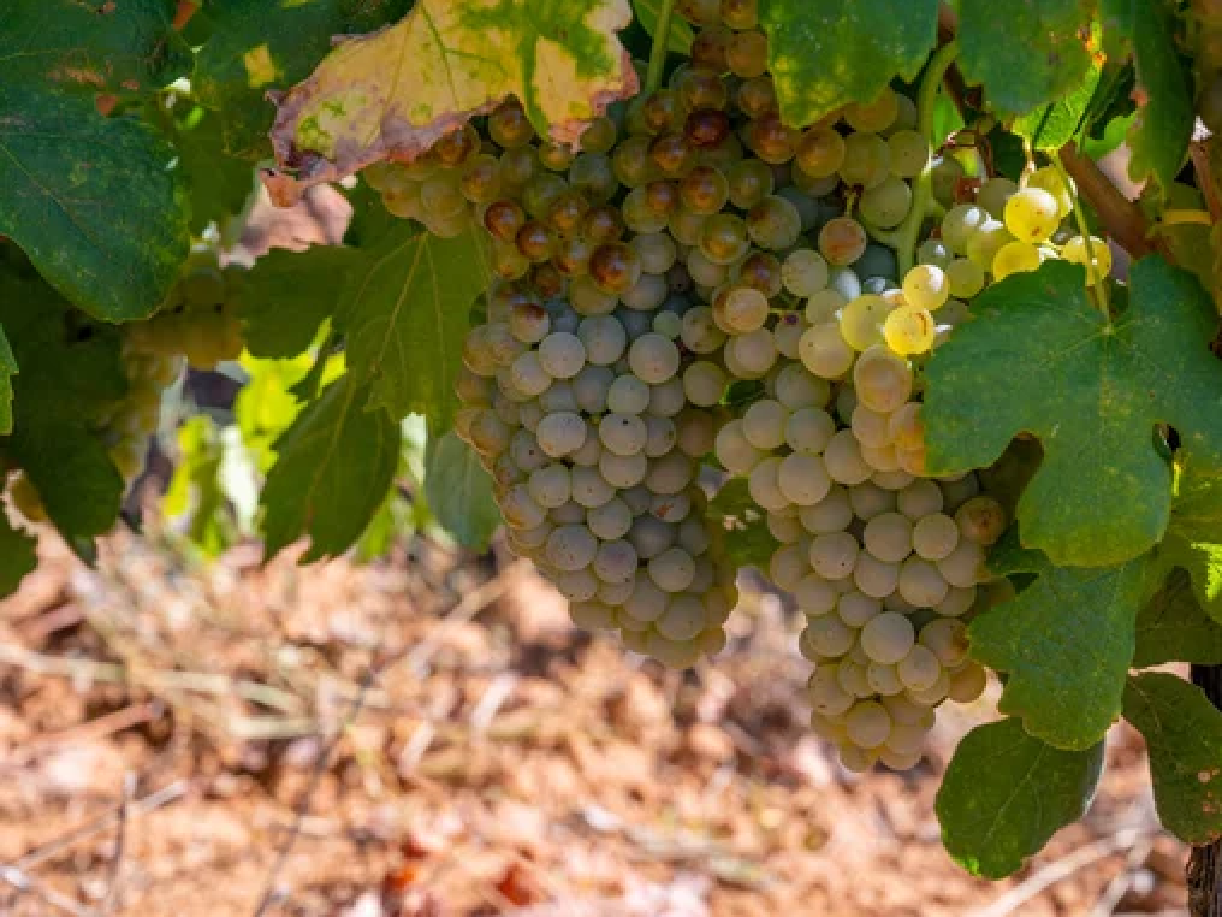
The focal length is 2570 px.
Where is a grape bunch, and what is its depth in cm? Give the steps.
Position in the image: (742, 364)
Opposite edges: (612, 111), (915, 761)
Apparent size = √((915 - 612)² + (761 - 111)²) = 717 px
Actual size ≈ 21.8 cm
Depth = focal length · actual size / apparent size = 2570 · 21.8 / 717 = 78.1 cm
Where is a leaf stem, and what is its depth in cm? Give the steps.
Position in the image: (924, 176)
Opposite edges: (903, 273), (941, 46)
Apparent size = √((941 - 903)² + (273 - 46)²) = 230 px
Actual size ≈ 6.9 cm
Depth = focal length · actual size / apparent size = 2570 · 6.9 / 230 = 77.1 cm
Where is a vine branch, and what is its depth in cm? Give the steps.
Position in the image: (1110, 205)
Opposite edges: (1062, 148), (1170, 258)
Apparent size = √((1170 - 1062)² + (258 - 148)²) = 154 px
Actual size ≈ 4.8 cm
Depth = focal length · actual size / apparent size = 2570 · 4.8 / 154 = 80.1 cm
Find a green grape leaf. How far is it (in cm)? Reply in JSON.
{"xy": [1088, 403], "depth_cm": 73.4}
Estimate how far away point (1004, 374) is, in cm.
73.3
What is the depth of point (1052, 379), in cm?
73.5
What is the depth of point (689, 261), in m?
0.792
